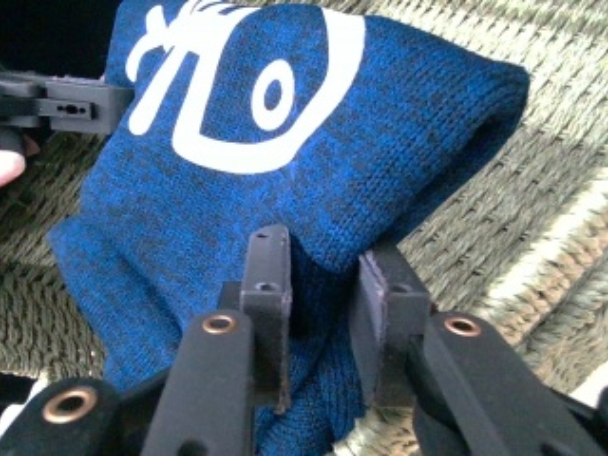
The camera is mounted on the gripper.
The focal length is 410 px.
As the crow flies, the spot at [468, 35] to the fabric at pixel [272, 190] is 22.1 centimeters.
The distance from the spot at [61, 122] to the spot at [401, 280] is 19.7 centimeters.
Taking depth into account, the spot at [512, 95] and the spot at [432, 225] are 14.0 centimeters apart.
